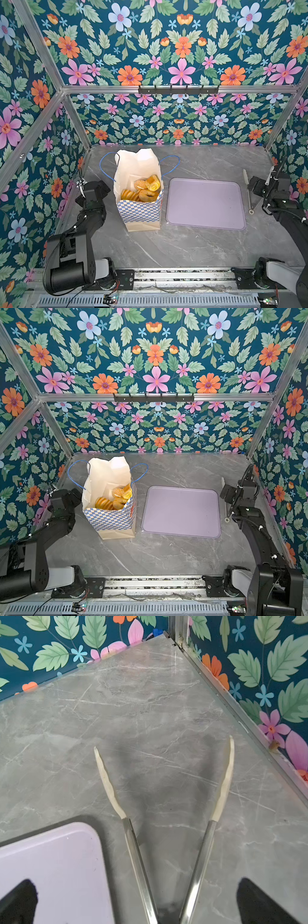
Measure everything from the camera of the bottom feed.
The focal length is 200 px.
the spot at pixel <264, 840> vs the spot at pixel <22, 752> nearer:
The spot at pixel <264, 840>
the spot at pixel <281, 631> vs the spot at pixel <253, 730> nearer:
The spot at pixel <281, 631>
the spot at pixel <194, 890> vs the spot at pixel <231, 789> nearer:
The spot at pixel <194, 890>
the spot at pixel <289, 728> range from camera:
318 millimetres
real distance the spot at pixel <231, 789> to the spot at pixel <289, 728>:
136 millimetres
